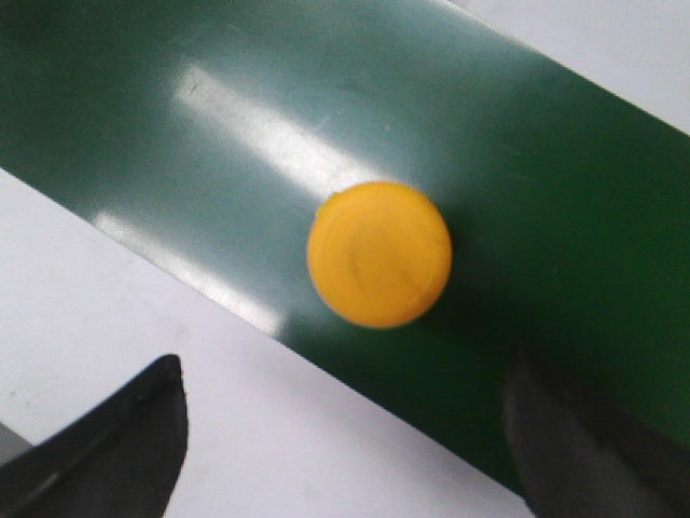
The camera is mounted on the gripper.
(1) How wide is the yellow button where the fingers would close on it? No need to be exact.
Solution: 0.04 metres.
